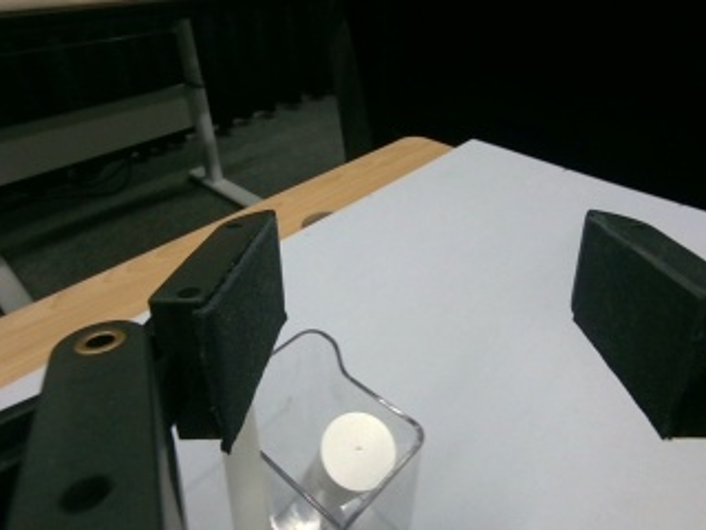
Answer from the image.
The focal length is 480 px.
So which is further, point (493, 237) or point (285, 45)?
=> point (285, 45)
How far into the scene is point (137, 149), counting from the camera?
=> 211.1 centimeters
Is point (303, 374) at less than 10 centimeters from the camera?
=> no
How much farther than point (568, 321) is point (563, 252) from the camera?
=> 6.7 centimeters
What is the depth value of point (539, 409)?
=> 28.0 centimeters
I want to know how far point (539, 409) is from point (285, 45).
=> 259.7 centimeters
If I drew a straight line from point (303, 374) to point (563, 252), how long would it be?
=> 30.0 centimeters
